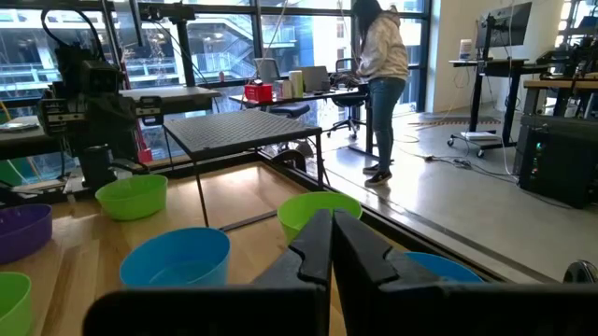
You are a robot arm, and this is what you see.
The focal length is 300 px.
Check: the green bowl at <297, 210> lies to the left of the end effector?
Yes
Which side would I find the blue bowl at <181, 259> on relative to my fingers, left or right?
Left
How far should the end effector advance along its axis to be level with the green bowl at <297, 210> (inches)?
12.8 inches
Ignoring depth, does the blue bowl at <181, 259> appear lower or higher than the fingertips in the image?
Lower
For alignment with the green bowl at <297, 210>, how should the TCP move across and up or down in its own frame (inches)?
Left: 0.8 inches, down: 6.7 inches
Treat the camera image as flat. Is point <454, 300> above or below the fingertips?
Below
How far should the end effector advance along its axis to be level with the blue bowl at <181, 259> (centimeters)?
23.2 centimeters
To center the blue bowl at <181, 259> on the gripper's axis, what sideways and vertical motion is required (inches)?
Left: 6.8 inches, down: 7.6 inches
